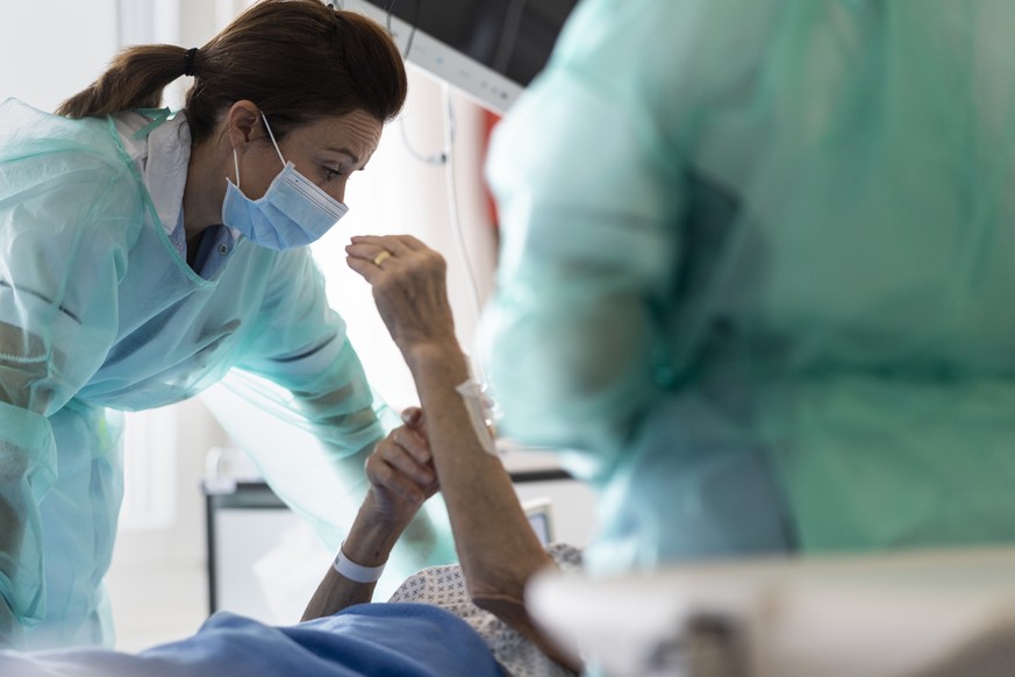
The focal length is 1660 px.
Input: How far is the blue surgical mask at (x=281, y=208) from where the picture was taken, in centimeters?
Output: 177.7 cm
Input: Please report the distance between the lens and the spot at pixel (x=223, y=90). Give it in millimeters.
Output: 1743 mm
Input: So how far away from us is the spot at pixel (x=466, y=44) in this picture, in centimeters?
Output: 214.1 cm
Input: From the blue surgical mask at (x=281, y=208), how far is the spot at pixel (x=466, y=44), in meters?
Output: 0.476 m
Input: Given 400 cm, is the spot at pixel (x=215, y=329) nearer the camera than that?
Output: Yep
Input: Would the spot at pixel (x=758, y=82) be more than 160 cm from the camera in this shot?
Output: Nope
